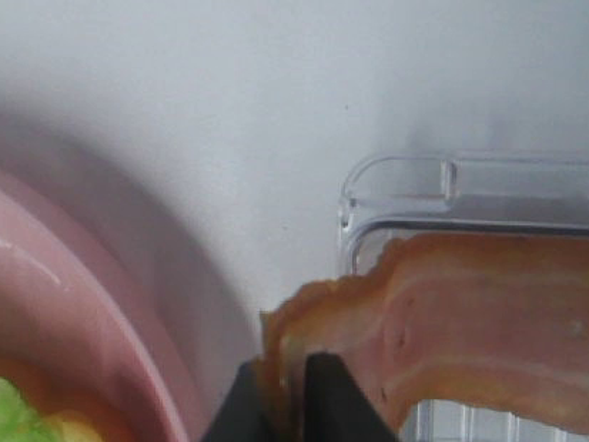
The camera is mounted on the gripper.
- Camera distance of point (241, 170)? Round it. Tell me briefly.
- 19 centimeters or so.
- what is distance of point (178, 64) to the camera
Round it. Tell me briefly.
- Close to 19 centimeters.
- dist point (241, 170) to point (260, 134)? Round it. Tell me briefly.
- approx 1 centimeter
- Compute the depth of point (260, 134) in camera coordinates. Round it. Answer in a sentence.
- It's 18 centimeters away.
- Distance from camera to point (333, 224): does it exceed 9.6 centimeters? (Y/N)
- Y
